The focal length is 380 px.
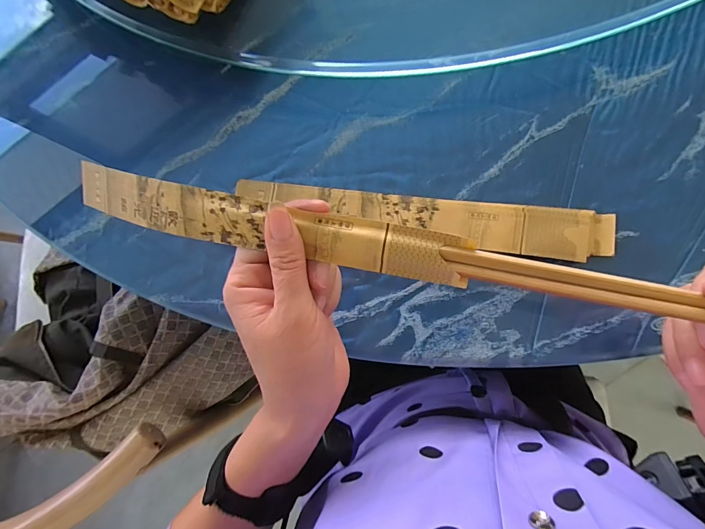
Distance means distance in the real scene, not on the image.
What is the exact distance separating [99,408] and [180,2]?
0.496 m

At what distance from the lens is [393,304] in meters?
0.291

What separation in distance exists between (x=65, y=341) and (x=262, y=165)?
474 millimetres

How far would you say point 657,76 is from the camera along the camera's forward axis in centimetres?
28.0

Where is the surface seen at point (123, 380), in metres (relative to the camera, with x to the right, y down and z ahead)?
(-0.315, 0.160, 0.518)

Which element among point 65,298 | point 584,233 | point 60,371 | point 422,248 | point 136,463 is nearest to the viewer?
point 422,248

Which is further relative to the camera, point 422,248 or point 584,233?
point 584,233

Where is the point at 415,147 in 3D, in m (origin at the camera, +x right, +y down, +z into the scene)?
(0.051, -0.095, 0.303)

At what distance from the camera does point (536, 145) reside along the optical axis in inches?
11.34

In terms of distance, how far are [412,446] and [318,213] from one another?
19.3 cm

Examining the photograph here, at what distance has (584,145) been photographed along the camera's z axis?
0.282m

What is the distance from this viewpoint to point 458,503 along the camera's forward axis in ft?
0.684

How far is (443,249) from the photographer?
0.617 ft

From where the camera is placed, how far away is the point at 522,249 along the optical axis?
26.8 cm

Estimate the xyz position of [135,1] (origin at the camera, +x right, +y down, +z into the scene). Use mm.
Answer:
(-166, -201, 286)

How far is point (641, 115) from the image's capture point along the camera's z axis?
0.279 m

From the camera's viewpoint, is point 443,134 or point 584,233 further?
point 443,134

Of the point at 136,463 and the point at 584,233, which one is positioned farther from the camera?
the point at 136,463

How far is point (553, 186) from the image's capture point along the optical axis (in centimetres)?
28.2

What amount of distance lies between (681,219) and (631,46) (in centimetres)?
13.7

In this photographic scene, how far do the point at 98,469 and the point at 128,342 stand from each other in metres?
0.185

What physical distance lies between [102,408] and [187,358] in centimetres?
12.1

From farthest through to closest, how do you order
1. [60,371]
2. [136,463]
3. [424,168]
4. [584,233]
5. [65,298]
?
[65,298] → [60,371] → [136,463] → [424,168] → [584,233]
